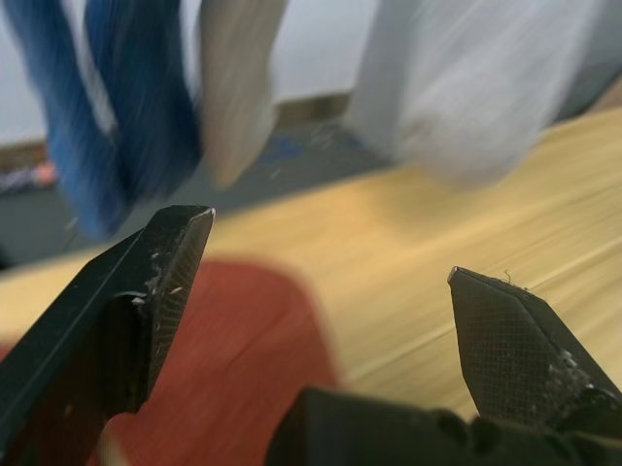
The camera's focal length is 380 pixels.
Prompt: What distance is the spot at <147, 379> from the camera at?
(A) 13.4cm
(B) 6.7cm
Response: B

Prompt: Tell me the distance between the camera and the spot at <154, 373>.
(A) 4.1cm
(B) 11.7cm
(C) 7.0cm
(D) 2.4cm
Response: C

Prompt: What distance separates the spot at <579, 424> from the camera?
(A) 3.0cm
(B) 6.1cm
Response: B

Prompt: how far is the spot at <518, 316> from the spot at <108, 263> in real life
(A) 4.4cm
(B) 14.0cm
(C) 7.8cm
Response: C

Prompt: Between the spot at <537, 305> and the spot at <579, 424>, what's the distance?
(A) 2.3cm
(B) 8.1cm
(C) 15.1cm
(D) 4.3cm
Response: A

